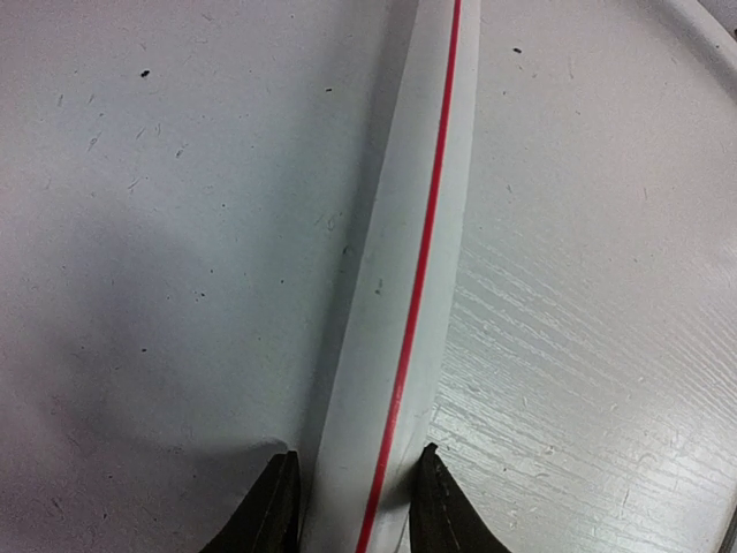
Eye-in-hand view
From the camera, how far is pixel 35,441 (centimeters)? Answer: 8.2 cm.
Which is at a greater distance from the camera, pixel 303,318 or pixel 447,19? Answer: Pixel 447,19.
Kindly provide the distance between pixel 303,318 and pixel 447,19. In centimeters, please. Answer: 14.3 cm.
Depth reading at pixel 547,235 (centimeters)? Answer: 12.8 cm.
